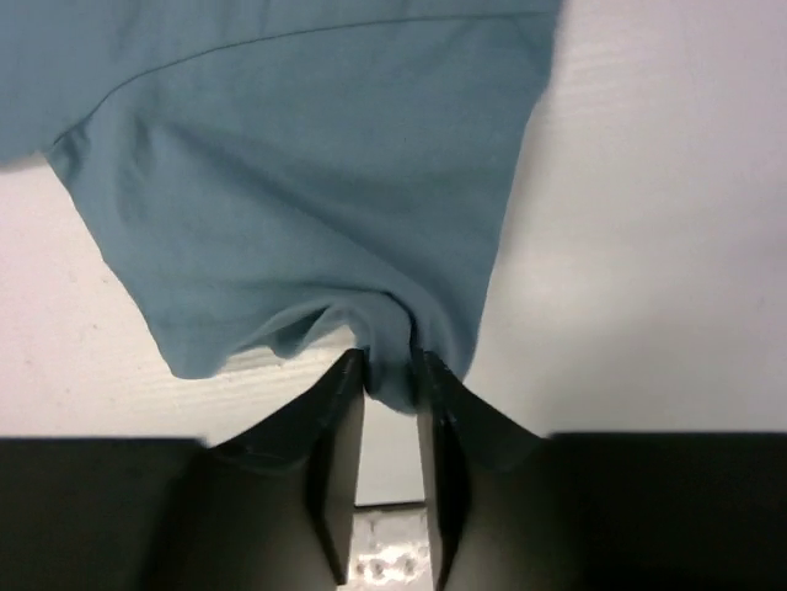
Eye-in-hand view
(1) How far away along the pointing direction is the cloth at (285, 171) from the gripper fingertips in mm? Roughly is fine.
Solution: 100 millimeters.
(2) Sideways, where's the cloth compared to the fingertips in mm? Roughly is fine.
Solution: 47 millimeters left.
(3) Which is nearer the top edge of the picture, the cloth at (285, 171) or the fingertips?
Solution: The cloth at (285, 171).
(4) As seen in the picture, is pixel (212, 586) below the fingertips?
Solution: Yes.
